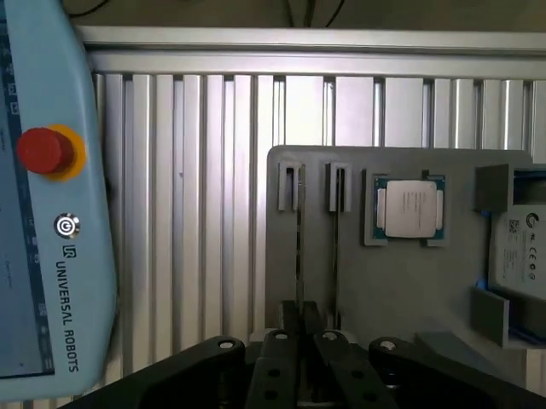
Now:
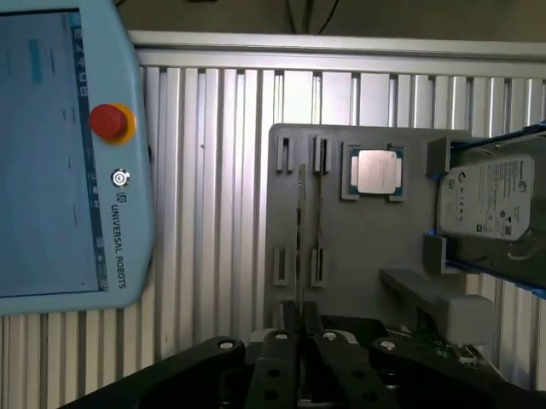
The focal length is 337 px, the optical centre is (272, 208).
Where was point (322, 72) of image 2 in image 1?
[336, 76]
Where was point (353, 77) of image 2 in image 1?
[376, 83]
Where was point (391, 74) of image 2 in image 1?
[425, 78]
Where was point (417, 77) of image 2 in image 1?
[459, 81]
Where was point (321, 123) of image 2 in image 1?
[334, 143]
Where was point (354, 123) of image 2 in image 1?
[377, 143]
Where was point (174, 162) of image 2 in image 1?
[144, 197]
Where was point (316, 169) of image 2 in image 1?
[332, 208]
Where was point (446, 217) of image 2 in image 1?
[505, 269]
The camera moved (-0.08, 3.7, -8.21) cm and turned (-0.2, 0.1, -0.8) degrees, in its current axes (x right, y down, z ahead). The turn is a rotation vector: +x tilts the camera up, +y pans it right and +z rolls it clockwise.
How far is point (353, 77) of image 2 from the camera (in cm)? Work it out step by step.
In image 1: (376, 83)
Lens distortion: small
Without the rotation = (376, 83) rotated by (0.2, -0.1, 0.8) degrees = (377, 83)
Shift in x = 377 − 353 = 24 px
Pixels from centre = 377 − 272 = 105 px
Depth = (focal length × move right − pixels from centre × move ahead) ÷ shift = (337 × (-0.08) − 105 × (-8.21)) ÷ 24 = (-26.96 − (-862.05)) ÷ 24 = 835.09 ÷ 24 = 34.8 cm
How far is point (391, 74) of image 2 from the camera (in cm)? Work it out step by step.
In image 1: (425, 78)
Lens distortion: small
Without the rotation = (425, 78) rotated by (0.2, -0.1, 0.8) degrees = (426, 79)
Shift in x = 426 − 391 = 35 px
Pixels from centre = 426 − 272 = 154 px
Depth = (focal length × move right − pixels from centre × move ahead) ÷ shift = (337 × (-0.08) − 154 × (-8.21)) ÷ 35 = (-26.96 − (-1264.34)) ÷ 35 = 1237.38 ÷ 35 = 35.4 cm
